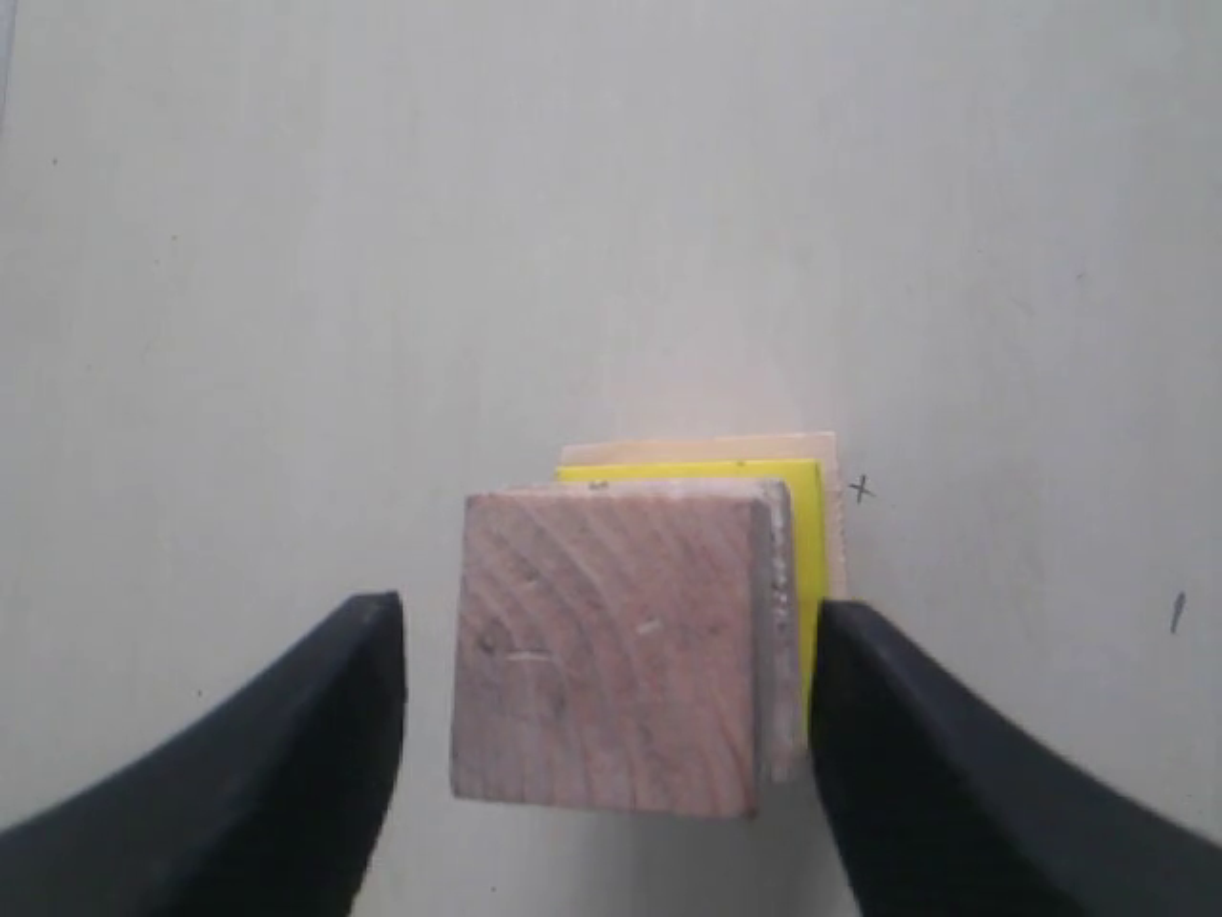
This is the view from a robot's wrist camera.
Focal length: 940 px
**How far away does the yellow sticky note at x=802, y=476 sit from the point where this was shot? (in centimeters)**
20.0 cm

